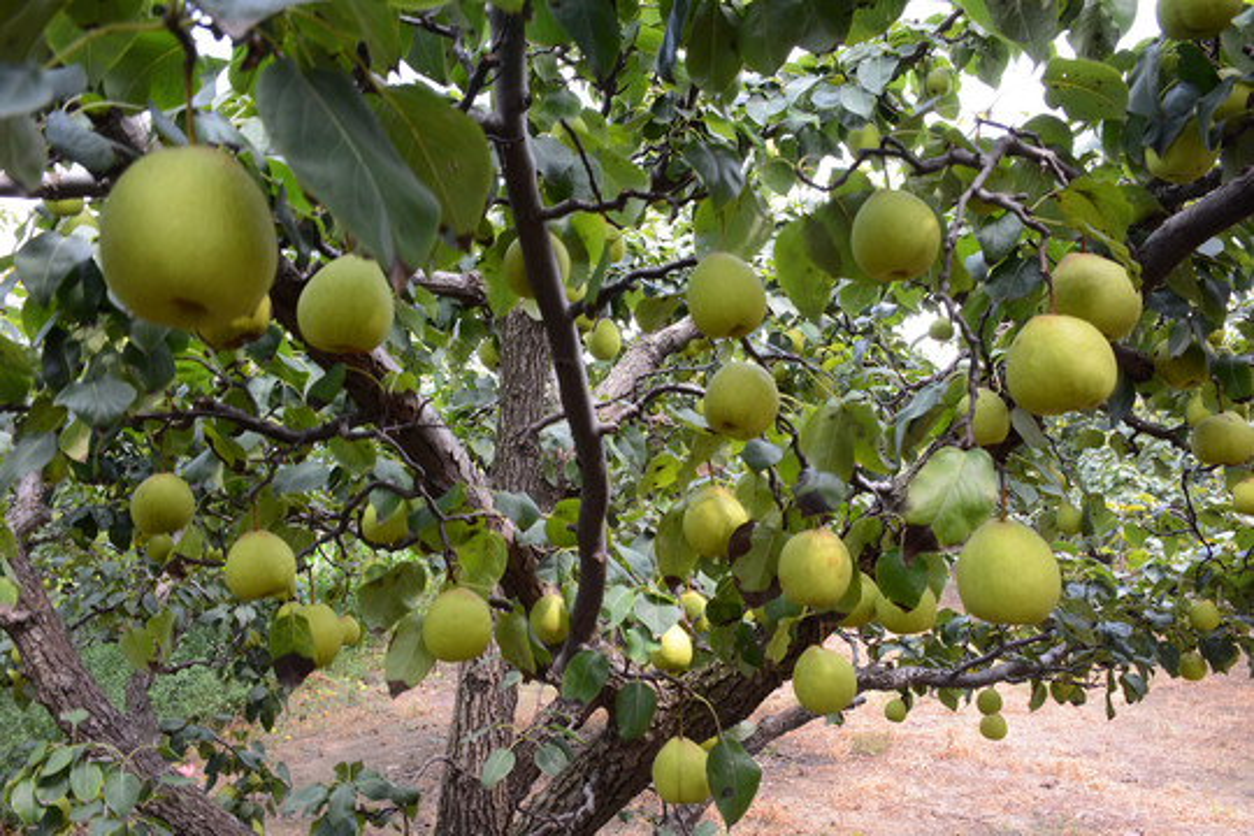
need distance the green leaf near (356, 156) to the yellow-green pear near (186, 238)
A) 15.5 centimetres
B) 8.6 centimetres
B
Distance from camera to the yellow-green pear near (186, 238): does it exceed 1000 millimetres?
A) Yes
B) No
B
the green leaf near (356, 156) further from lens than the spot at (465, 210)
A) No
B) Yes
A
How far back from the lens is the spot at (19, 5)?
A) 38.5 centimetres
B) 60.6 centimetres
A
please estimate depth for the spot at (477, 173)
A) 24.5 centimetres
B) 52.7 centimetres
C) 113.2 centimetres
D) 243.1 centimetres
B
